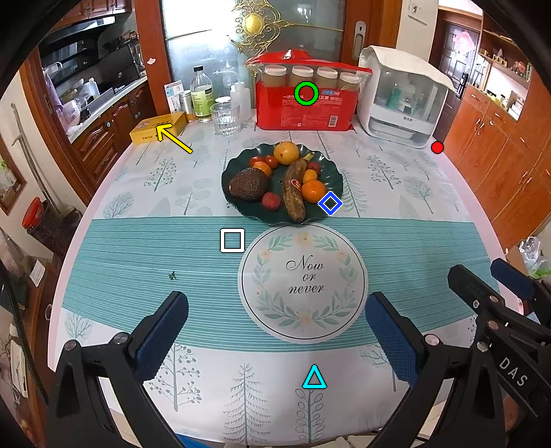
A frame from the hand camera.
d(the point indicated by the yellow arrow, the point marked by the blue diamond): 553 millimetres.
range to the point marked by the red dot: 586 millimetres.
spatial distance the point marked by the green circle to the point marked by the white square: 411 millimetres.
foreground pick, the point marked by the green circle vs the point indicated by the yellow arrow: The point marked by the green circle.
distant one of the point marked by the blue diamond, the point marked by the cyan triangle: The point marked by the blue diamond.
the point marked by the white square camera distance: 352 millimetres.
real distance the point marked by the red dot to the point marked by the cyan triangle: 857 millimetres.
